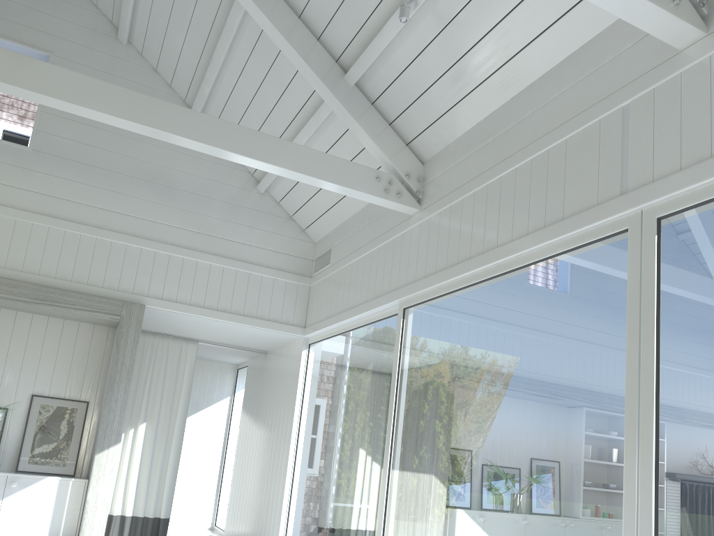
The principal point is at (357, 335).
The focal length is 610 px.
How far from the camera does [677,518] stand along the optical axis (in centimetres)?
234

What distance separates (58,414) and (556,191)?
4.84m

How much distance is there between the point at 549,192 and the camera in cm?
332

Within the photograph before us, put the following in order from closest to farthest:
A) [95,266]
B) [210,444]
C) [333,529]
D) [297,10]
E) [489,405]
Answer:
[489,405]
[297,10]
[333,529]
[95,266]
[210,444]

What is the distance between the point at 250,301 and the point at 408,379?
2.54 metres

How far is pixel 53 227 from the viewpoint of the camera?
223 inches

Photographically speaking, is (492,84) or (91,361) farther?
(91,361)

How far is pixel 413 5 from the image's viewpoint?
364cm

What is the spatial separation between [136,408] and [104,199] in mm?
2420

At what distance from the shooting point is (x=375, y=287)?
5.14 metres

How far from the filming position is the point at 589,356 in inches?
114

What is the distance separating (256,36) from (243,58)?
1.13 ft

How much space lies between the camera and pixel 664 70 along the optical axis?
274 cm

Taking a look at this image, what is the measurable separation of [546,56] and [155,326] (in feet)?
16.5

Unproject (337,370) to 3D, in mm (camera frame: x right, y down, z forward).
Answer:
(-186, 332, 5760)

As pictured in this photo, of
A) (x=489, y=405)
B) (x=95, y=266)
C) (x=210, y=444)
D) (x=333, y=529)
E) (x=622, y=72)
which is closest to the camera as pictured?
(x=622, y=72)

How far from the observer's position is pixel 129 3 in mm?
5571

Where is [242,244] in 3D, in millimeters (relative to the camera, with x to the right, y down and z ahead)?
(-1197, -948, 6415)

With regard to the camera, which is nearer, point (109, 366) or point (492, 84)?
point (492, 84)

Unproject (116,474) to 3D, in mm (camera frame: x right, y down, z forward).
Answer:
(-2677, 1552, 6850)

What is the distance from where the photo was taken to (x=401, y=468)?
4273 millimetres

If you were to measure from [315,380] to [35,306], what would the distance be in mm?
2653
